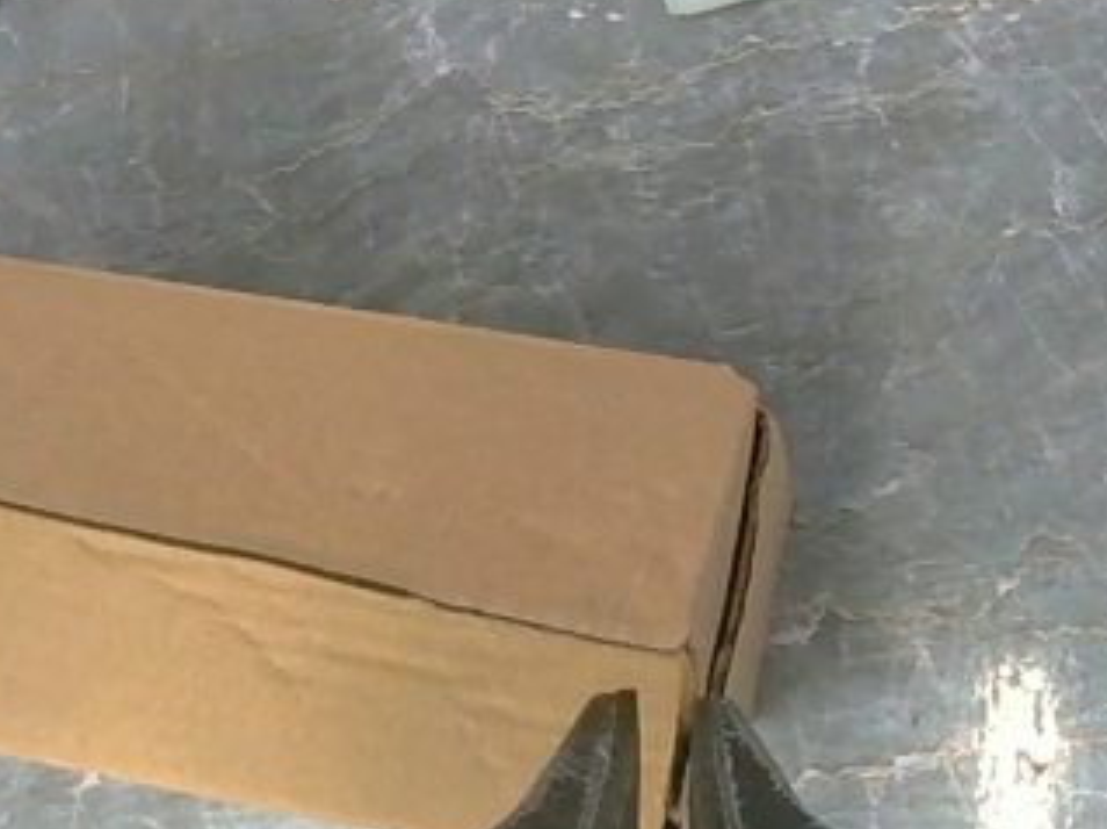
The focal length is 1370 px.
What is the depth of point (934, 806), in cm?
34.4
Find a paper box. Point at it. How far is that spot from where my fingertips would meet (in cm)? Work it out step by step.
Where the fingertips would meet: at (662, 727), depth ≈ 14.9 cm
Paper box: at (234, 548), depth ≈ 17.0 cm
Forward = object depth - fingertip depth = 17.0 - 14.9 = 2.1 cm
Right of the fingertips ≈ -5.4 cm
Down from the fingertips ≈ -1.9 cm
Total distance = √(forward² + right² + down²) = √(2.1² + (-5.4)² + (-1.9)²) = 6.1 cm
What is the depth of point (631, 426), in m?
0.183
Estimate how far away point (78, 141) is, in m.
0.387
